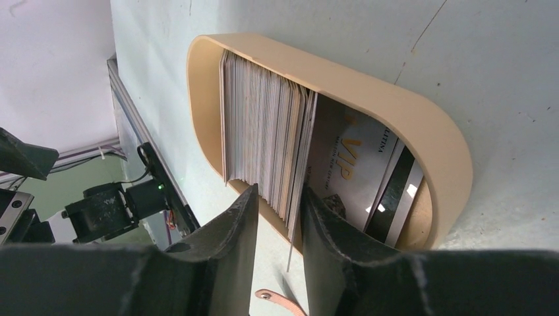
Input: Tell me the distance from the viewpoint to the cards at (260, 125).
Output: about 6.4 inches
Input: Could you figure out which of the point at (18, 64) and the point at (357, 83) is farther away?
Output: the point at (18, 64)
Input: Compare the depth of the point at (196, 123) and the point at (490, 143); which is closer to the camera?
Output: the point at (490, 143)
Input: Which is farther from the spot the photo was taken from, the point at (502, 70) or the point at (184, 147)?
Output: the point at (184, 147)
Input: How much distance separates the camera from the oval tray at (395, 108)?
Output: about 4.2 inches
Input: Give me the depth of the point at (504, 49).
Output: about 3.9 inches
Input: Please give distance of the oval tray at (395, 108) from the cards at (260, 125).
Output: about 3.1 inches
